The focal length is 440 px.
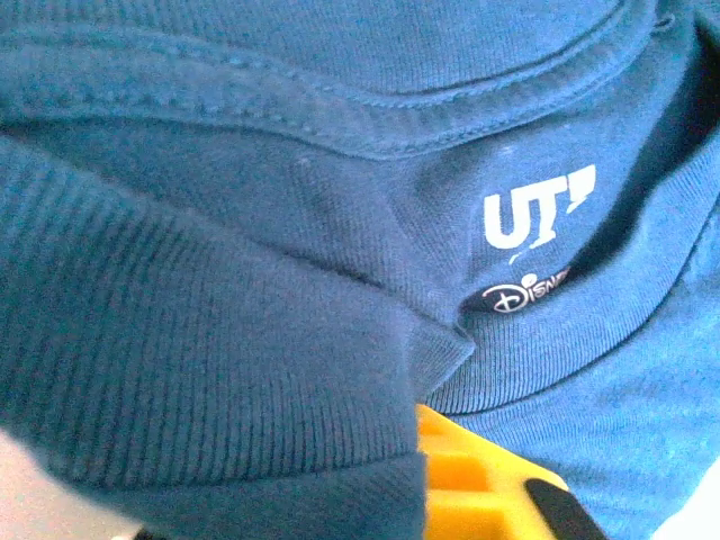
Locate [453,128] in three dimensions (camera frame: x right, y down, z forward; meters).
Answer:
(0.017, -0.026, 0.081)

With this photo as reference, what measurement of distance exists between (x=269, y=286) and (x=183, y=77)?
3.2 centimetres

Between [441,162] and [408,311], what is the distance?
0.029 metres

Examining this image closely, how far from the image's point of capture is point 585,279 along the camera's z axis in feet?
0.342

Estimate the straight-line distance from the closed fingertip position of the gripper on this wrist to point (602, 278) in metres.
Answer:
0.066

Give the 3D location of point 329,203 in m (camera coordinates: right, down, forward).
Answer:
(-0.005, -0.011, 0.071)

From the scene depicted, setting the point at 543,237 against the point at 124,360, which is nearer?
the point at 124,360

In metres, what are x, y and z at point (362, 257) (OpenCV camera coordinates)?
(0.000, -0.002, 0.072)

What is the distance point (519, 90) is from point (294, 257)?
56mm

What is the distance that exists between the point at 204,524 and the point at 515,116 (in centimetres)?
8.3

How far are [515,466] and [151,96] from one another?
0.075m

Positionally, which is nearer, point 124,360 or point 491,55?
point 124,360

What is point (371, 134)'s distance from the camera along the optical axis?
7.3cm

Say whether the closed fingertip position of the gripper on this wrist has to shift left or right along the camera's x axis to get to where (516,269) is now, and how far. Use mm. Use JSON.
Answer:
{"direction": "right", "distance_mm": 32}

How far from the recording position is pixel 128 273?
5.4 centimetres

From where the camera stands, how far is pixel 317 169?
0.071 meters

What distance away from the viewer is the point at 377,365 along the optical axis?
0.210 ft

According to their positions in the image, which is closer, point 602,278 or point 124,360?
point 124,360

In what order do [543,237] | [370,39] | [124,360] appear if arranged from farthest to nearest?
1. [543,237]
2. [370,39]
3. [124,360]

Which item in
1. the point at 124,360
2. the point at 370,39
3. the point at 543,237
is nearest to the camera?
the point at 124,360

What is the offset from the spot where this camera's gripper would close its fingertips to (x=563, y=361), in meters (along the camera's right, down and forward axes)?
(0.046, -0.013, 0.009)

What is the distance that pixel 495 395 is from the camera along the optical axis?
96 millimetres

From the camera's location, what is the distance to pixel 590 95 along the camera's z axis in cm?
9.8

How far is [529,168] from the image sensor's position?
0.090m

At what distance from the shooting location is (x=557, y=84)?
0.089 m
